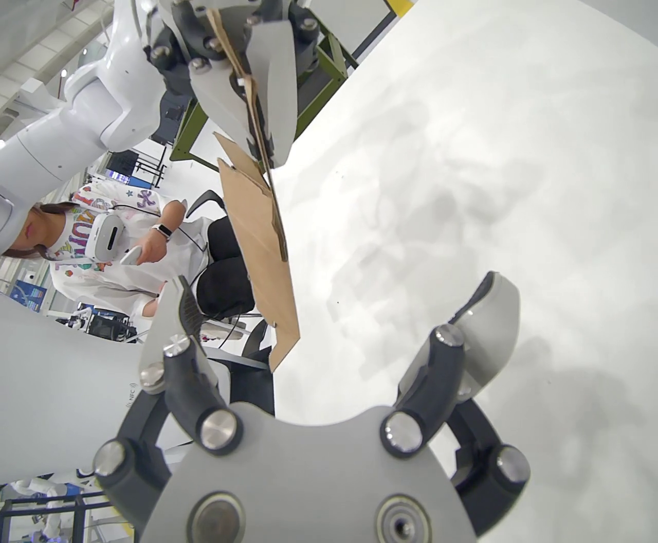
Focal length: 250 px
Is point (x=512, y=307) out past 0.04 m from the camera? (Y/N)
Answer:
Y.
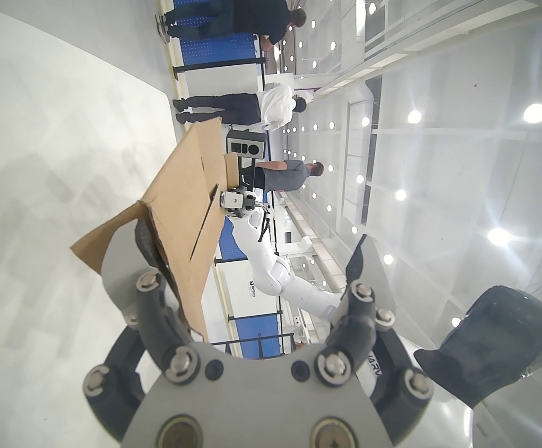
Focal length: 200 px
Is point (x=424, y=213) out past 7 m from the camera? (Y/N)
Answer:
N.
